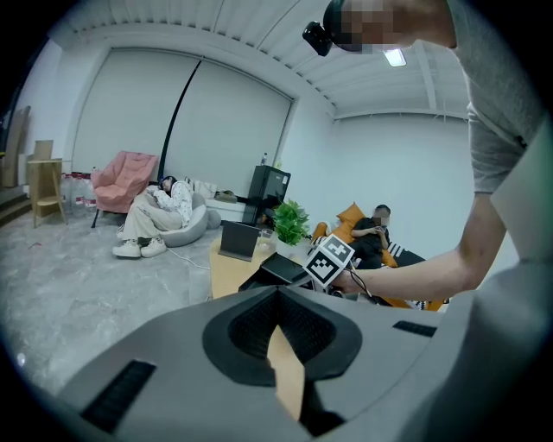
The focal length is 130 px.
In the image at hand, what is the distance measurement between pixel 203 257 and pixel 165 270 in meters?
0.380

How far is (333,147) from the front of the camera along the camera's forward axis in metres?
2.409

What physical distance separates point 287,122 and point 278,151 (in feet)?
1.960

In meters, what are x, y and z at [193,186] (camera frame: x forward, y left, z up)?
(1.698, 1.202, 0.531)

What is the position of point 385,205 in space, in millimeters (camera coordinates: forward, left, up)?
(1421, -1456, 228)

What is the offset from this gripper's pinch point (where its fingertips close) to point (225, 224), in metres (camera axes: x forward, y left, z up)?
(0.426, 0.222, 0.046)

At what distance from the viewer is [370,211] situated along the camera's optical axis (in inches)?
70.49

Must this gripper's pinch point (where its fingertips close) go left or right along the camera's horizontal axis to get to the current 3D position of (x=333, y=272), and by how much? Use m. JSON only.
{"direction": "right", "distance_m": 0.105}

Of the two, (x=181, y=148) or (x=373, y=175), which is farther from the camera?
(x=373, y=175)

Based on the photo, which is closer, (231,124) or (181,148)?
(181,148)

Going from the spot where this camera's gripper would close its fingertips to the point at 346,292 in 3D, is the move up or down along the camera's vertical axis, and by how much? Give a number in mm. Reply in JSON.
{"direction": "down", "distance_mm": 104}

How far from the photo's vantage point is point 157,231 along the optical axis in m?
0.970

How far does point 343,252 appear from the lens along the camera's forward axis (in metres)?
0.248

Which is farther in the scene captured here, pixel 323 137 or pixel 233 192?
pixel 323 137

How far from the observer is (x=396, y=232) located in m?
1.447

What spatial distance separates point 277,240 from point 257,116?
219.1 centimetres

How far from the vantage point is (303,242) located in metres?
2.460

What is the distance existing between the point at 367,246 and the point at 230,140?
7.870 feet

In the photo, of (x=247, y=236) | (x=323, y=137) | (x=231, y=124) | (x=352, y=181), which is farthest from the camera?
(x=323, y=137)

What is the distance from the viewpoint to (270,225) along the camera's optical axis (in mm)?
1904

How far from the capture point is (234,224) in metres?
0.539

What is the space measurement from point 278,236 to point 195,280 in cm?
75.4

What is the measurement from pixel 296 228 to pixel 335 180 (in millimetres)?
2139

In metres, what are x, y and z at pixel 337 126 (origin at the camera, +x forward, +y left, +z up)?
(2.313, -1.350, 2.111)

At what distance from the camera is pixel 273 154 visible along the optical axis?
2.195 m

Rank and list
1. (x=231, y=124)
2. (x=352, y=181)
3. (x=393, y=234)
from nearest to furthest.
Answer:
(x=393, y=234)
(x=231, y=124)
(x=352, y=181)

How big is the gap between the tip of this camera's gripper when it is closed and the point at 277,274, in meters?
0.349
